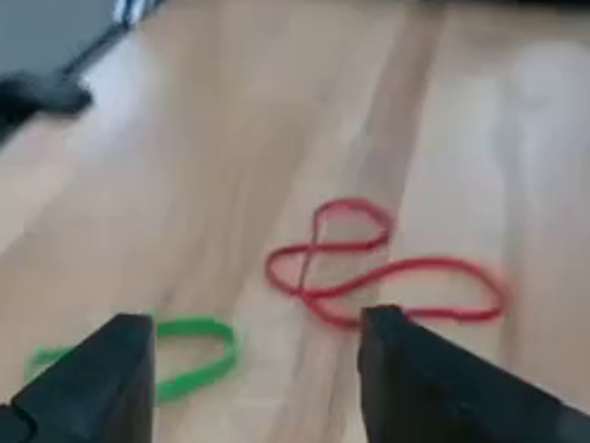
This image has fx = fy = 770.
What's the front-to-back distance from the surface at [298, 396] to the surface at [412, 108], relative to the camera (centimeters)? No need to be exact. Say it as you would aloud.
Sixteen centimetres.
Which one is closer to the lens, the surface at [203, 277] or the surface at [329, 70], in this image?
The surface at [203, 277].
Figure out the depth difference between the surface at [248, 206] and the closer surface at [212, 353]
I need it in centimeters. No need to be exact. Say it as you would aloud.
Seven centimetres.
